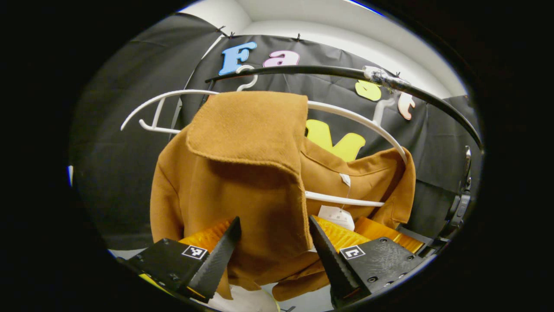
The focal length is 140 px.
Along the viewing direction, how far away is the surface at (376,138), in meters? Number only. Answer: 0.594
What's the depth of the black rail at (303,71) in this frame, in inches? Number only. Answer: 6.1
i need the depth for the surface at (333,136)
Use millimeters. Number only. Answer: 631
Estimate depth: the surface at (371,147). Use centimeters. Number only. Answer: 60.3
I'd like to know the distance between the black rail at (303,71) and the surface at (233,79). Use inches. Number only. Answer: 27.7
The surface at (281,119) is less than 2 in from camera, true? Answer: No.
